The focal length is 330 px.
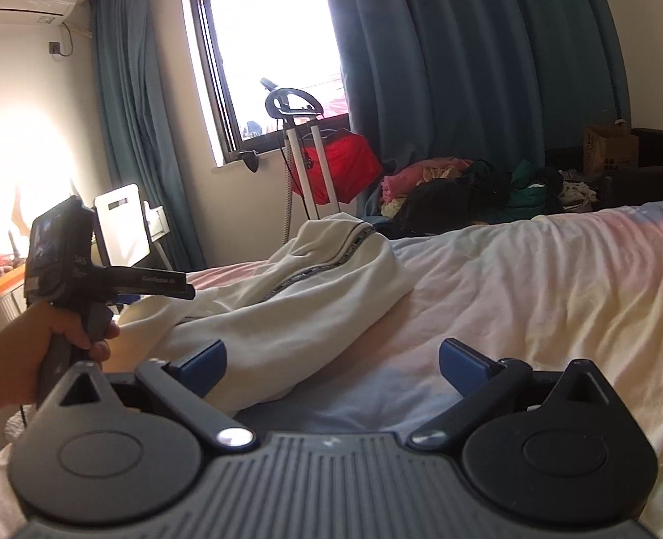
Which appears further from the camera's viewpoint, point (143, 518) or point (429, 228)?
point (429, 228)

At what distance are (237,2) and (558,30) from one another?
5.788 ft

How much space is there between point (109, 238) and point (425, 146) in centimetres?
145.1

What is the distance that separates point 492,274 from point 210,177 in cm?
170.7

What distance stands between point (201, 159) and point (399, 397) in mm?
1823

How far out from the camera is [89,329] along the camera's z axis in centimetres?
23.2

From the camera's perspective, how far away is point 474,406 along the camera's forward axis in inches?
2.65

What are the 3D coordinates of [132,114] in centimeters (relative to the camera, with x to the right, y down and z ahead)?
(-117.4, -90.3, 155.7)

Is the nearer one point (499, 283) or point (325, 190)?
point (499, 283)

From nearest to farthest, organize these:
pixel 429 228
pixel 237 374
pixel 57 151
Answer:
pixel 237 374 → pixel 429 228 → pixel 57 151

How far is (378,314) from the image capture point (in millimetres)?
416

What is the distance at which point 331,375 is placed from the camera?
0.359 metres

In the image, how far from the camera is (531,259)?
461 millimetres

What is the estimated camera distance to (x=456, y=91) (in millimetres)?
1307

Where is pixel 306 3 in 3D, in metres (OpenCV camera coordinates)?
(-0.137, -1.436, 1.379)

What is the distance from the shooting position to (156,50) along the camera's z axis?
149.1 cm

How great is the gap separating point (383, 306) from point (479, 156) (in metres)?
1.307

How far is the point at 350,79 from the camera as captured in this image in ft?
4.471

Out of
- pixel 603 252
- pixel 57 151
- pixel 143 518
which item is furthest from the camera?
pixel 57 151

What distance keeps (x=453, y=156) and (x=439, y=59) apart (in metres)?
0.474

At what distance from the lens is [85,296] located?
233 mm

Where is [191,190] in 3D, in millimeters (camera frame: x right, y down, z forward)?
(-835, -469, 1826)

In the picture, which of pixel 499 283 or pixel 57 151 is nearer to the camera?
pixel 499 283
